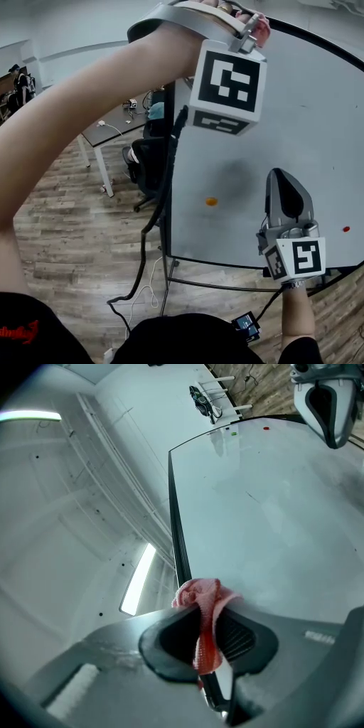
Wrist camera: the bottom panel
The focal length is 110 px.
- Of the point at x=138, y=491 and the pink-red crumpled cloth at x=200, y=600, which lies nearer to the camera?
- The pink-red crumpled cloth at x=200, y=600.
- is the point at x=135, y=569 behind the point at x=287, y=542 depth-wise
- Yes
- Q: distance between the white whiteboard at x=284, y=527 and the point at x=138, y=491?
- That's roughly 95.6 inches.
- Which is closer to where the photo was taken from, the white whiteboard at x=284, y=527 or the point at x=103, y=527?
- Looks like the white whiteboard at x=284, y=527.
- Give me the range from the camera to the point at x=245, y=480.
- The point at x=245, y=480 sits about 6.2 inches away.
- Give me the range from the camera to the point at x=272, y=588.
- About 3.6 inches.
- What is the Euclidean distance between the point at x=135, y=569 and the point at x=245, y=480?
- Close to 59.9 inches.
